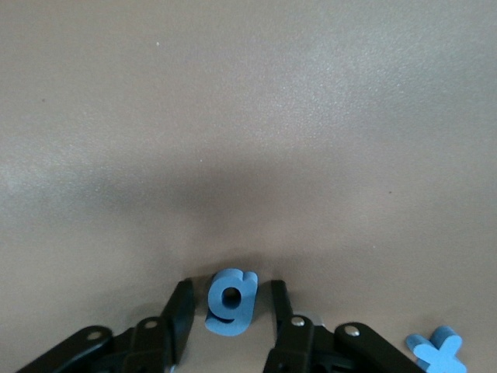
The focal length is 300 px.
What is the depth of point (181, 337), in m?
0.135
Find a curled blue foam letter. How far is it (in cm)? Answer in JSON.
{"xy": [234, 287], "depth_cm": 15.5}
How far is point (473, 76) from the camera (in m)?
0.136
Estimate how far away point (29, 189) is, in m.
0.151
